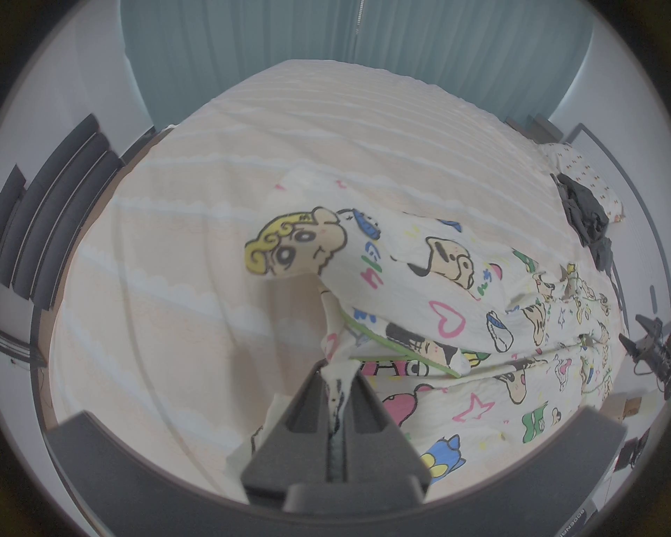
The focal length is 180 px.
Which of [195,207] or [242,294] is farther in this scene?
[195,207]

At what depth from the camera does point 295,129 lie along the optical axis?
0.674ft

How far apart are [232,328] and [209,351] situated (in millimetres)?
22

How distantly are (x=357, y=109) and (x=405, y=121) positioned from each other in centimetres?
9.1

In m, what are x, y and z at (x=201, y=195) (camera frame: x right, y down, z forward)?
(-0.130, -0.071, 0.145)

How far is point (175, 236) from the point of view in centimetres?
12.4

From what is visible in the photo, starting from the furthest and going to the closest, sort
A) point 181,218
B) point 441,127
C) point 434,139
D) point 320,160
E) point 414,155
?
point 441,127 > point 434,139 > point 414,155 > point 320,160 > point 181,218

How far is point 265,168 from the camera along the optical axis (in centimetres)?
16.6

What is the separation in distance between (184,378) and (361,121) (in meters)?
0.369

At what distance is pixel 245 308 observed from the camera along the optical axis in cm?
10.8

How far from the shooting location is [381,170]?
0.598ft

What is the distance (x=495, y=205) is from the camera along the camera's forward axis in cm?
19.3

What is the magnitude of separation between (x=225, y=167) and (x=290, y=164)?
0.239ft

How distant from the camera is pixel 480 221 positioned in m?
0.170

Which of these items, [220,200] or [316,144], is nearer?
[220,200]

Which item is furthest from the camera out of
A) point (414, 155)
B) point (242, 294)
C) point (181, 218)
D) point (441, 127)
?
point (441, 127)

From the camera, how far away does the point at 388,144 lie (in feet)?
0.696

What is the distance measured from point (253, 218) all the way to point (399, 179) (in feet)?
0.507

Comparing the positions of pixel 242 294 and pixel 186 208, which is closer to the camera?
pixel 242 294

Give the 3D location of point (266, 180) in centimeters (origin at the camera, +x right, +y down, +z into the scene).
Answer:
(-6.6, -8.6, 15.9)

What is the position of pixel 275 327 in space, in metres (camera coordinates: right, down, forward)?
(-0.036, 0.036, 0.106)

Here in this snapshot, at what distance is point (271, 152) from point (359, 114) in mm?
190

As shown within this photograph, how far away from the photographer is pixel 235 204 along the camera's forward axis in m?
0.143
